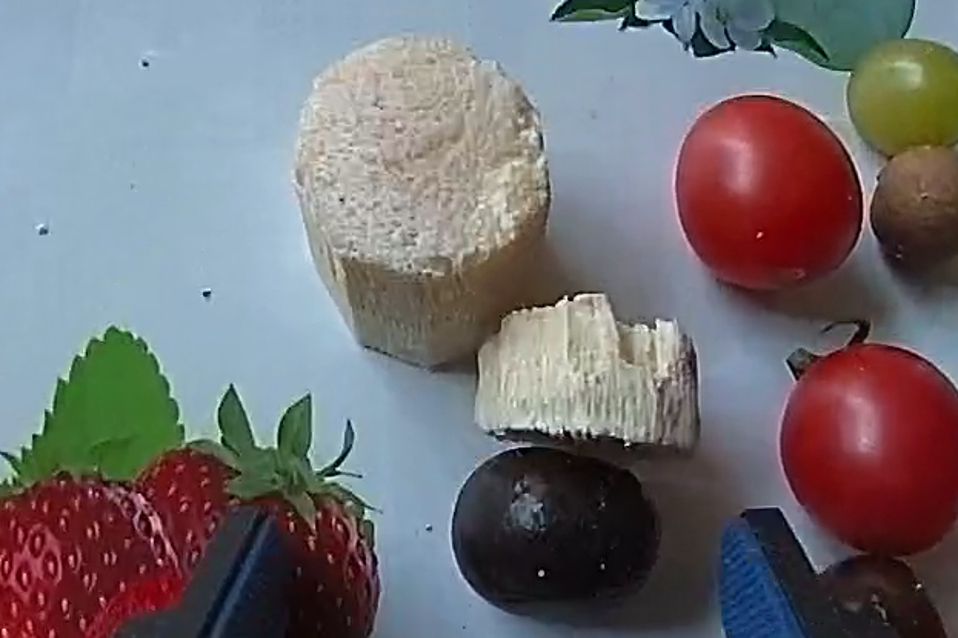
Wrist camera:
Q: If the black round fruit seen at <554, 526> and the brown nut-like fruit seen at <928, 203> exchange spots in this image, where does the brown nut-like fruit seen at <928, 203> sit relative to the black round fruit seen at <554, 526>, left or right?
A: left
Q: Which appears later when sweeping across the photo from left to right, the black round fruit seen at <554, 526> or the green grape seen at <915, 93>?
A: the green grape
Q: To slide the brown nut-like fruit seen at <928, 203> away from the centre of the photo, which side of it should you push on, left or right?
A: left
